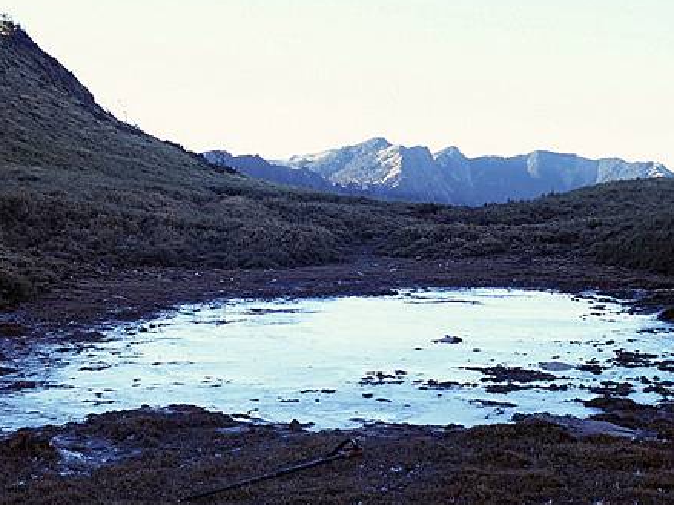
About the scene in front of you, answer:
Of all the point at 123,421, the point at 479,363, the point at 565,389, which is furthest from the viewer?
the point at 479,363

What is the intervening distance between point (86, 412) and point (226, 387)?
3857 millimetres

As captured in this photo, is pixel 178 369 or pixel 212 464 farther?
pixel 178 369

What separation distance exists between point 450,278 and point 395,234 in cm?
2198

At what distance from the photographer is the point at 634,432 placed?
14.8 m

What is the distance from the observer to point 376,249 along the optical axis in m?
65.4

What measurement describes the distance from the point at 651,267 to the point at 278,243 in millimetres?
24267

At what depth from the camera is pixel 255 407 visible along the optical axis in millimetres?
17476

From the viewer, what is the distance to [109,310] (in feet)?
103

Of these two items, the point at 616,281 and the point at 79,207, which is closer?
the point at 616,281

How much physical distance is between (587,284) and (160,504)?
3621 cm

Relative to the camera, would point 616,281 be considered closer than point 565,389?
No

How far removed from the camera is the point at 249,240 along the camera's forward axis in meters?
55.2

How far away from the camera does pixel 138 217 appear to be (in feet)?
177

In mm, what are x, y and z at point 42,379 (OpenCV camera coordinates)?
(-7334, 3172, 19450)

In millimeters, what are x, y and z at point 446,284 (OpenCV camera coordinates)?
(6203, 1835, 45371)

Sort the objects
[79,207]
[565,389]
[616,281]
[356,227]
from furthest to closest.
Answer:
[356,227] → [79,207] → [616,281] → [565,389]

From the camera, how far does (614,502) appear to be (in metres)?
10.6

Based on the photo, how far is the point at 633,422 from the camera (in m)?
15.5

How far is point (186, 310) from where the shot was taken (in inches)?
1302

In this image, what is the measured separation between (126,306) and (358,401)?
57.3 ft

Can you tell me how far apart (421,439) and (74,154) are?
7026 centimetres

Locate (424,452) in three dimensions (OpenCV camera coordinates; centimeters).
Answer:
(147, 336, 1342)
